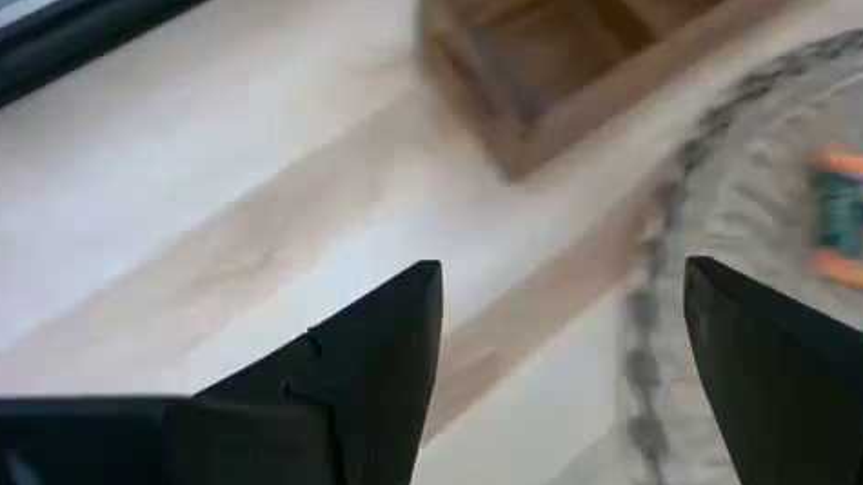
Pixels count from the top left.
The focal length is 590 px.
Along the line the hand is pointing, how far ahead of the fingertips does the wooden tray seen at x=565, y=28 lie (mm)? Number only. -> 203
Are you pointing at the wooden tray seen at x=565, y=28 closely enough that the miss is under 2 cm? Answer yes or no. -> No.
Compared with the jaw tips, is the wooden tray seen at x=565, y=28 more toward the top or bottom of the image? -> Top.
